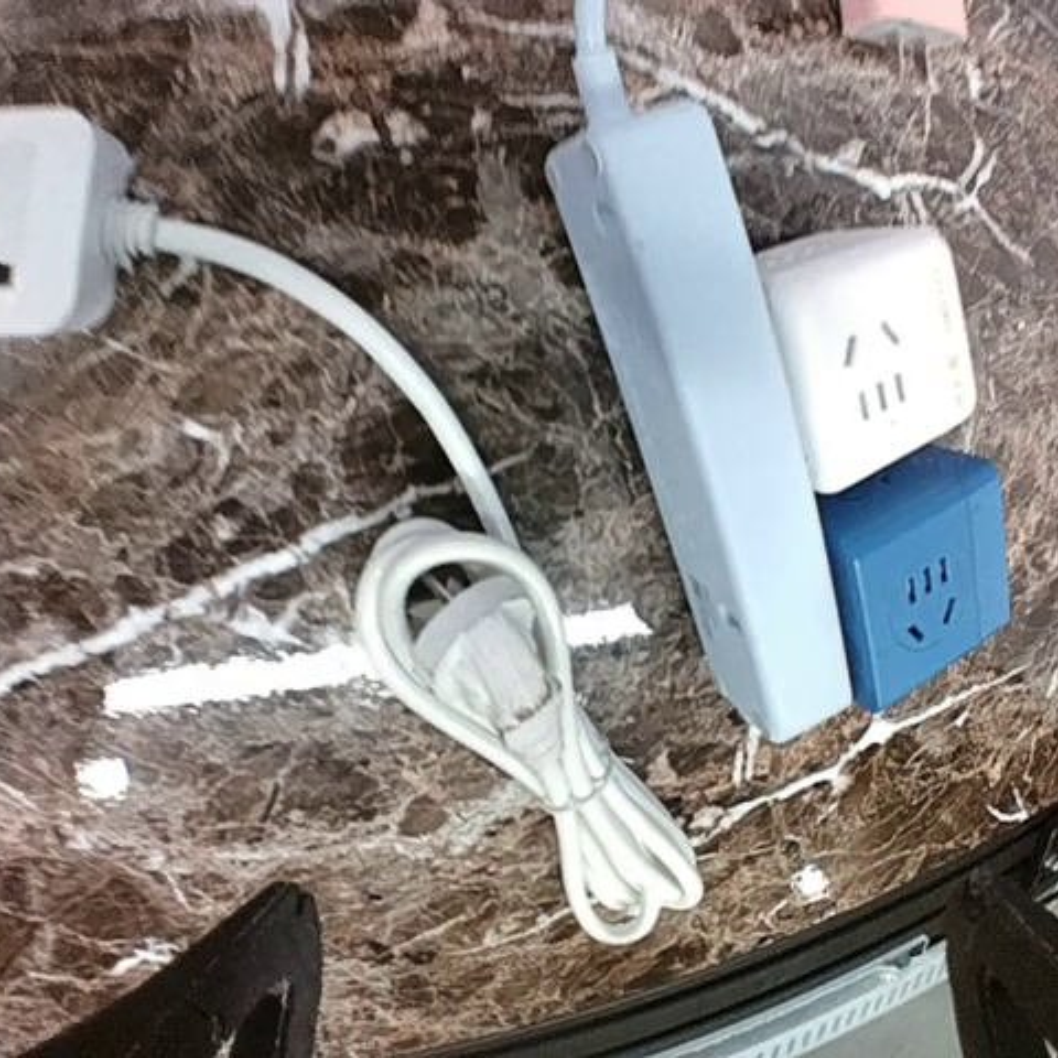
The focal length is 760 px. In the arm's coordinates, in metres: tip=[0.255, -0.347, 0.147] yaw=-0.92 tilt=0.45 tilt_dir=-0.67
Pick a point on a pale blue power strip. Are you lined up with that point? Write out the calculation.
Pale blue power strip: at (640, 186)
Going straight down, the gripper lands at: (478, 675)
Offset right in the picture ≈ 0.040 m
Offset up in the picture ≈ 0.104 m
Picture right, in the arm's axes = (cos(yaw), sin(yaw)) = (cos(-0.92), sin(-0.92)) = (0.606, -0.796)
Picture up, in the arm's axes = (-sin(yaw), cos(yaw)) = (0.796, 0.606)
Move = offset right · picture right + offset up · picture up = 0.040 · (0.606, -0.796) + 0.104 · (0.796, 0.606) = (0.107, 0.031) m
Goal = tip + move = (0.255, -0.347) + (0.107, 0.031) = (0.362, -0.316) m
Distance to move = √(0.107² + 0.031²) = 0.111 m
Lined up (within 0.02 m)? 0.111 ≥ 0.02, so no
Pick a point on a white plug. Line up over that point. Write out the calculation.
White plug: at (867, 303)
Going straight down, the gripper lands at: (478, 675)
Offset right in the picture ≈ 0.096 m
Offset up in the picture ≈ 0.079 m
Picture right, in the arm's axes = (cos(yaw), sin(yaw)) = (cos(-0.92), sin(-0.92)) = (0.606, -0.796)
Picture up, in the arm's axes = (-sin(yaw), cos(yaw)) = (0.796, 0.606)
Move = offset right · picture right + offset up · picture up = 0.096 · (0.606, -0.796) + 0.079 · (0.796, 0.606) = (0.121, -0.029) m
Goal = tip + move = (0.255, -0.347) + (0.121, -0.029) = (0.376, -0.376) m
Distance to move = √(0.121² + (-0.029)²) = 0.124 m
Already lined up (within 0.02 m)? 0.124 ≥ 0.02, so no
